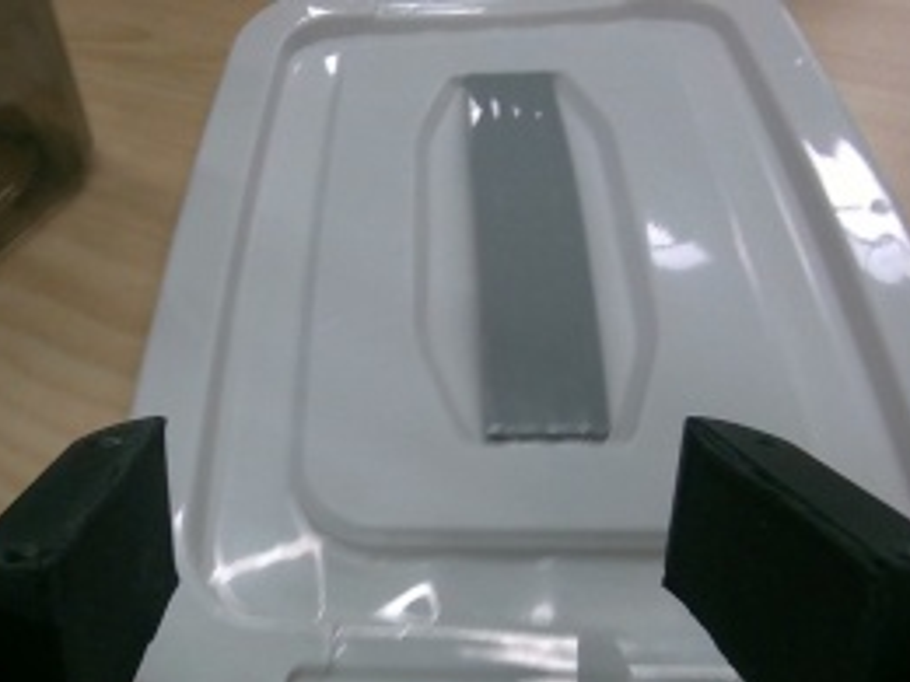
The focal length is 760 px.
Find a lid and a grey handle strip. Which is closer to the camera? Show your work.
Lid: pixel (544, 239), depth ~ 19.3 cm
Grey handle strip: pixel (544, 382), depth ~ 16.5 cm
Comparison: 16.5 < 19.3
Closer: grey handle strip
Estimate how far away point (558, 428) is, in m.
0.16
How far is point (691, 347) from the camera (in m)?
0.17
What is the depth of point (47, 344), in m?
0.19
